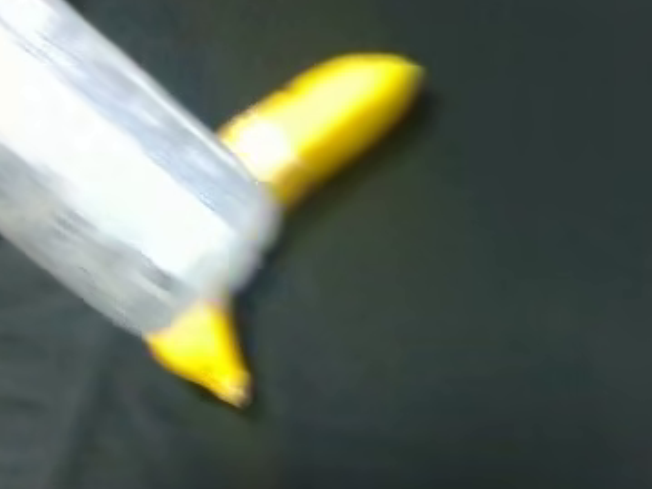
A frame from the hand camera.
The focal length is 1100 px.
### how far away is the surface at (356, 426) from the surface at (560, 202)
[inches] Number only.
6

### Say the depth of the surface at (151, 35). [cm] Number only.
61

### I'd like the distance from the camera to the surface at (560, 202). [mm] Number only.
509

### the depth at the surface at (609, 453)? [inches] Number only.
17

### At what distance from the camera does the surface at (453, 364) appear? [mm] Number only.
463

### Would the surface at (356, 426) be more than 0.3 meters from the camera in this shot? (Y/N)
Y

